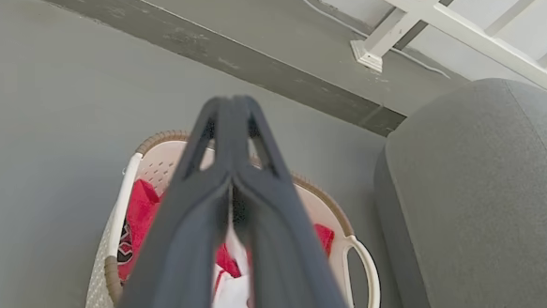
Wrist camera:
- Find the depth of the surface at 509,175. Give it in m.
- Looks like 0.614 m.
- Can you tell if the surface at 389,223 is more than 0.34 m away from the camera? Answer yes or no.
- yes
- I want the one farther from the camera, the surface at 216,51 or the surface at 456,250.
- The surface at 216,51, it's more distant.
